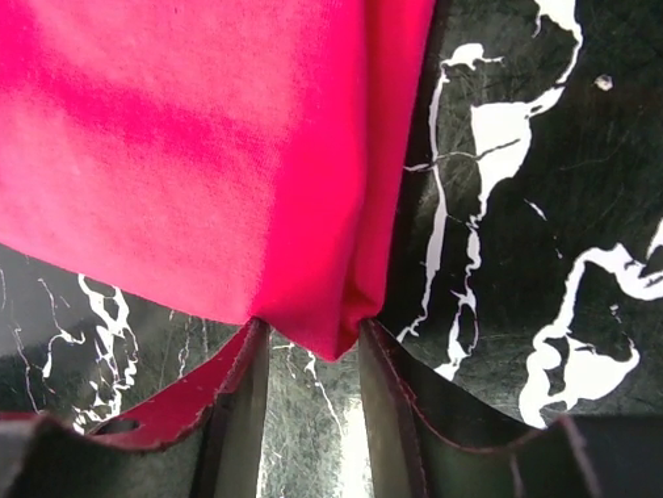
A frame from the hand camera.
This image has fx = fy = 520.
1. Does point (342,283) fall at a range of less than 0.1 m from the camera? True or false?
False
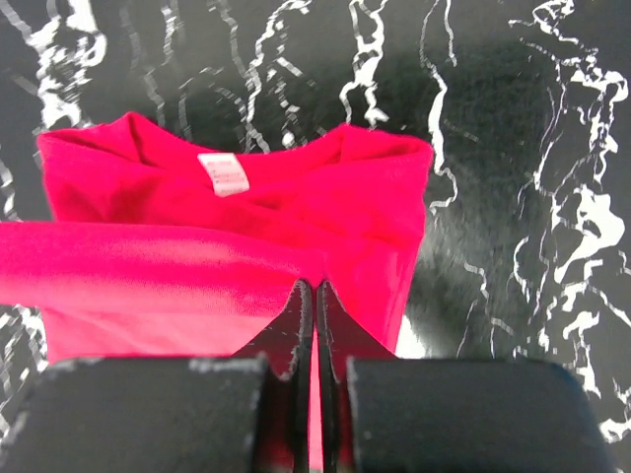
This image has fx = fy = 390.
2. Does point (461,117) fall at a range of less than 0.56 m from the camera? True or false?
True
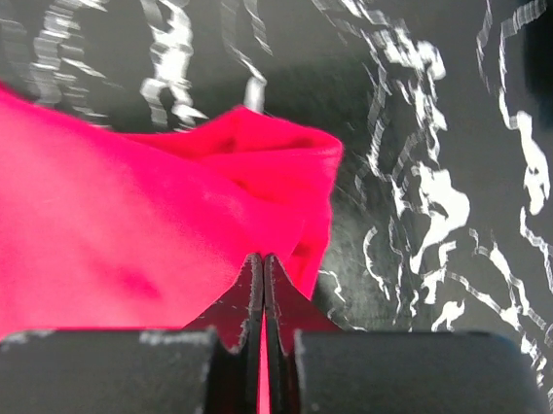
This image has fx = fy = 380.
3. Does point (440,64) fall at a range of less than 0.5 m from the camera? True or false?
True
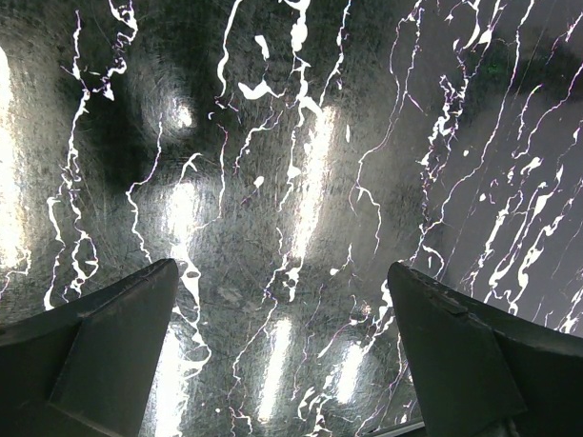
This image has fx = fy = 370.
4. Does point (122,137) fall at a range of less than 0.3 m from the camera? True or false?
True
